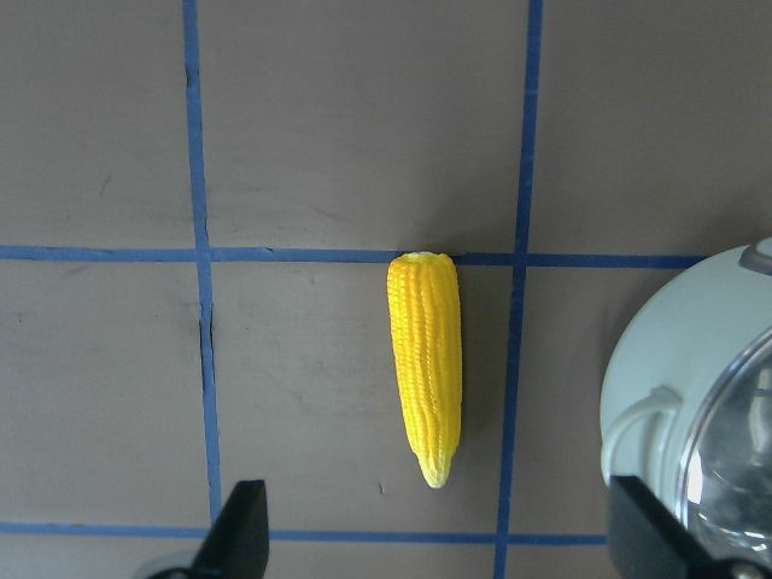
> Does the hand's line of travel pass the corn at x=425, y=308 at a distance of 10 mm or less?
no
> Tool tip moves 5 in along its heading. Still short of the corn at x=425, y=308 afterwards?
yes
